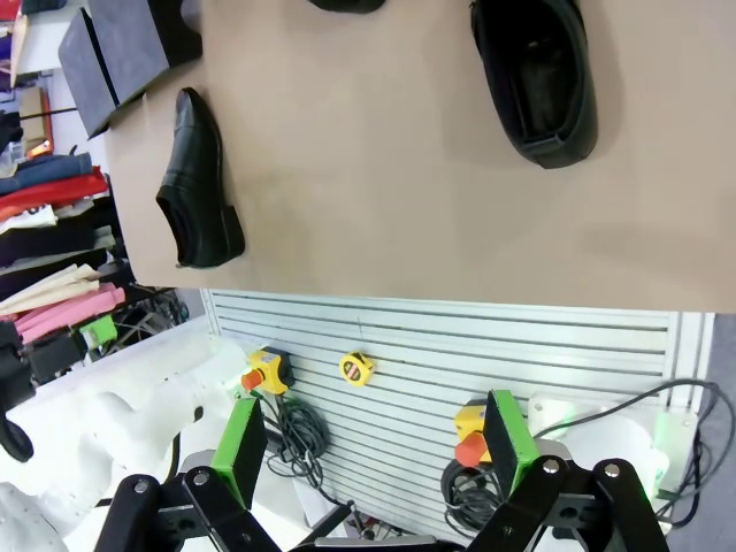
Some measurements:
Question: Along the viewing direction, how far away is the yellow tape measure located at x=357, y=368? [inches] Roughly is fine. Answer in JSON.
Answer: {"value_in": 28}

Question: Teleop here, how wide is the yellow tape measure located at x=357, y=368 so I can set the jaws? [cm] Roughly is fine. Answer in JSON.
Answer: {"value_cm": 6}

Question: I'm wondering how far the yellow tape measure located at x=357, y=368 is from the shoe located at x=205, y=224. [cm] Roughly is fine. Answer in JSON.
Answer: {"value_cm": 35}

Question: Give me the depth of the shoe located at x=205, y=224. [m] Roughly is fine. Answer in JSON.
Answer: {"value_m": 0.54}

